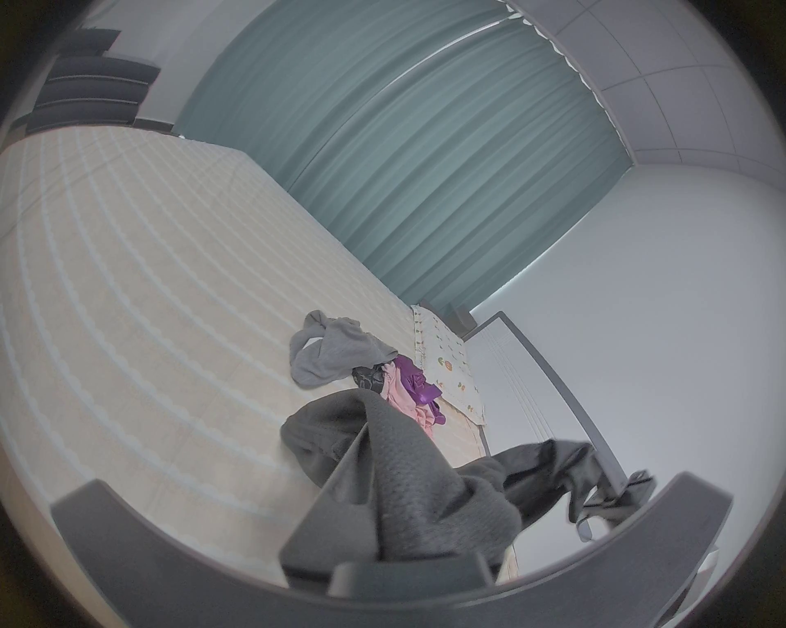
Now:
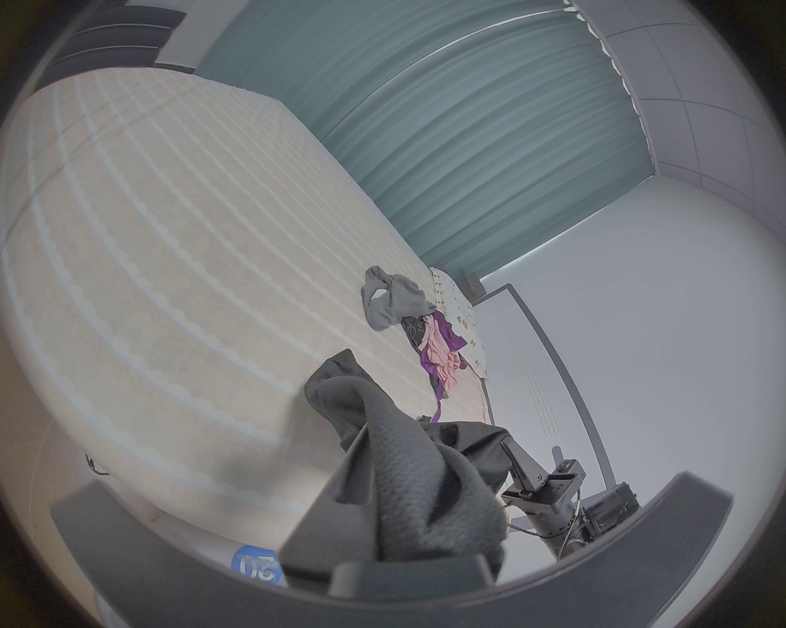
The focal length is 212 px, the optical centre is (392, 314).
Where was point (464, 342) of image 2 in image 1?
[441, 390]
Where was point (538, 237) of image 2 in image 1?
[526, 256]
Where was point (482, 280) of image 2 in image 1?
[472, 311]
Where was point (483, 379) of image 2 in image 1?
[480, 426]
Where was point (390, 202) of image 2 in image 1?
[365, 242]
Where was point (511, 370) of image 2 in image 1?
[512, 411]
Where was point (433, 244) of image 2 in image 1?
[413, 279]
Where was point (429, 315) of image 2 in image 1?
[389, 363]
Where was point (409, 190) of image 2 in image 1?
[382, 227]
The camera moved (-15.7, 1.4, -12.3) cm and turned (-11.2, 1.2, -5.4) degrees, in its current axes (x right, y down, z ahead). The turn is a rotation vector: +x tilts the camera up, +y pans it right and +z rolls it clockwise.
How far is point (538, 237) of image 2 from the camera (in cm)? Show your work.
Match in image 1: (526, 256)
Lens distortion: too large to triangulate
Estimated depth: about 154.6 cm
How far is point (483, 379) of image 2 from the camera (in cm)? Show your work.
Match in image 1: (480, 426)
Lens distortion: too large to triangulate
Estimated depth: about 112.5 cm
